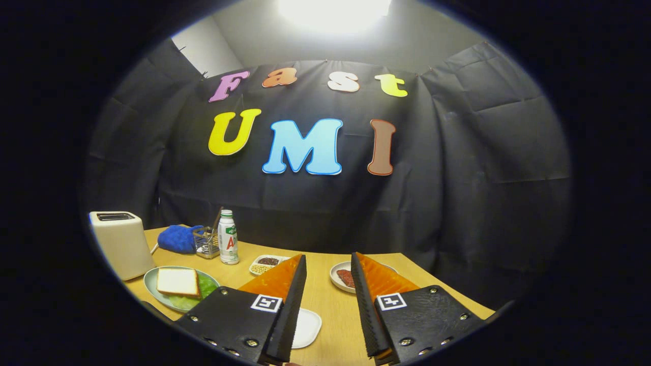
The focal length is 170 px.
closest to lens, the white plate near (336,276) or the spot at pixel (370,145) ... The white plate near (336,276).
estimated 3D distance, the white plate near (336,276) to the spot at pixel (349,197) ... 0.373 meters.
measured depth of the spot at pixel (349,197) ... 0.685 meters.
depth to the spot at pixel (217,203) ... 0.664 meters.
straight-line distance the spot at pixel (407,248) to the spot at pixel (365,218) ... 0.271 meters.
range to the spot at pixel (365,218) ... 0.687 meters.
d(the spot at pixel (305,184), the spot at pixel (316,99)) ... 0.503 meters.
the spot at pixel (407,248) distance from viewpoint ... 0.672 meters.
